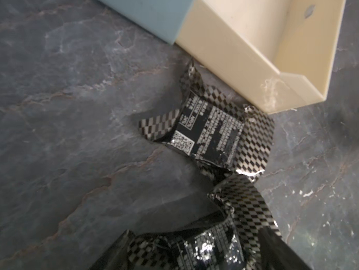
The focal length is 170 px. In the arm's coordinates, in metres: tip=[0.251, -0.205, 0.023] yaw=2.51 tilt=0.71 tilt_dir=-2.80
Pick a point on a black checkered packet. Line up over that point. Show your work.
Black checkered packet: pixel (208, 135)
Where the gripper would land: (197, 235)
Gap right in the image ≈ 0.007 m
Gap up in the image ≈ 0.051 m
Image right, in the arm's axes = (cos(yaw), sin(yaw)) = (cos(2.51), sin(2.51)) = (-0.807, 0.590)
Image up, in the arm's axes = (-sin(yaw), cos(yaw)) = (-0.590, -0.807)
Move = gap right * image right + gap up * image up = 0.007 * (-0.807, 0.590) + 0.051 * (-0.590, -0.807) = (-0.036, -0.037) m
New position = tip + move = (0.251, -0.205) + (-0.036, -0.037) = (0.215, -0.242) m
Distance to move = sqrt((-0.036)^2 + (-0.037)^2) = 0.052 m
Lined up before moving (within 0.02 m)? 0.052 >= 0.02, so no
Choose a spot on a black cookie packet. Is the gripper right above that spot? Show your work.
Black cookie packet: pixel (206, 255)
Where the gripper would land: (197, 235)
Gap right in the image ≈ 0.002 m
Gap up in the image ≈ -0.008 m
Image right, in the arm's axes = (cos(yaw), sin(yaw)) = (cos(2.51), sin(2.51)) = (-0.807, 0.590)
Image up, in the arm's axes = (-sin(yaw), cos(yaw)) = (-0.590, -0.807)
Move = gap right * image right + gap up * image up = 0.002 * (-0.807, 0.590) + (-0.008) * (-0.590, -0.807) = (0.003, 0.008) m
New position = tip + move = (0.251, -0.205) + (0.003, 0.008) = (0.254, -0.197) m
Distance to move = sqrt(0.003^2 + 0.008^2) = 0.009 m
Lined up (within 0.02 m)? 0.009 < 0.02, so yes
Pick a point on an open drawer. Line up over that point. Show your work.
Open drawer: pixel (224, 57)
Where the gripper would land: (197, 235)
Gap right in the image ≈ 0.014 m
Gap up in the image ≈ 0.093 m
Image right, in the arm's axes = (cos(yaw), sin(yaw)) = (cos(2.51), sin(2.51)) = (-0.807, 0.590)
Image up, in the arm's axes = (-sin(yaw), cos(yaw)) = (-0.590, -0.807)
Move = gap right * image right + gap up * image up = 0.014 * (-0.807, 0.590) + 0.093 * (-0.590, -0.807) = (-0.066, -0.067) m
New position = tip + move = (0.251, -0.205) + (-0.066, -0.067) = (0.185, -0.272) m
Distance to move = sqrt((-0.066)^2 + (-0.067)^2) = 0.094 m
Lined up before moving (within 0.02 m)? 0.094 >= 0.02, so no
